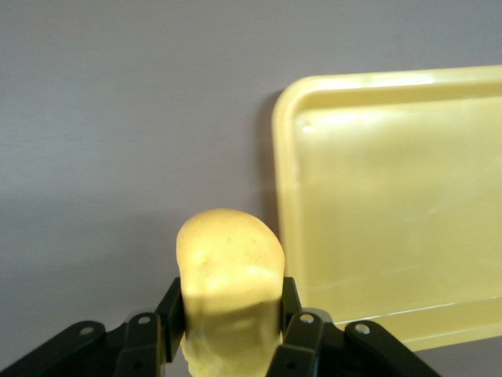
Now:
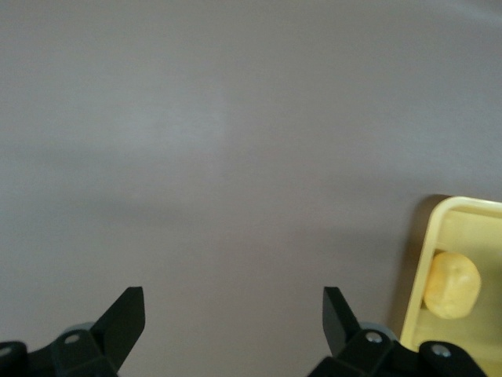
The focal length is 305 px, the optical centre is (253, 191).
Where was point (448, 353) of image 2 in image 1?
on the gripper
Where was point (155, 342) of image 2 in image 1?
out of view
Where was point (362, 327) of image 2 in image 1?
on the gripper
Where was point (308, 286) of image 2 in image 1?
[125, 295]
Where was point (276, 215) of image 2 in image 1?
[31, 195]
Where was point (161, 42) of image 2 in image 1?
out of view
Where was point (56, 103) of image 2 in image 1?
out of view
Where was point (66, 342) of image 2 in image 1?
on the gripper
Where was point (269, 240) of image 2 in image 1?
[34, 241]
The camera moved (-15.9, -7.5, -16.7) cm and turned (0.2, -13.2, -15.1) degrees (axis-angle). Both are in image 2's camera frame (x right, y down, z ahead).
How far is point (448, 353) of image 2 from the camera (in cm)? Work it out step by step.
Match in image 1: it moves with the camera, so can't triangulate
Estimated depth ≈ 9.3 cm
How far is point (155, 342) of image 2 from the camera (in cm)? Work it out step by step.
Match in image 1: out of view, so can't triangulate
Estimated depth ≈ 52.9 cm
